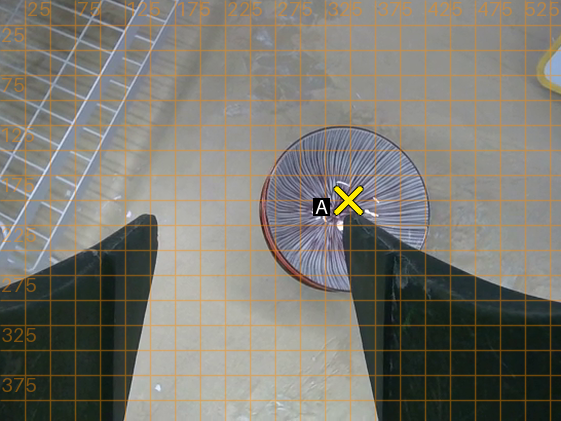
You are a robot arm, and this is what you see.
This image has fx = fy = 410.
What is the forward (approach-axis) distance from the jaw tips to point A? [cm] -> 9.4 cm
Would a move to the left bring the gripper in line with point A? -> nope
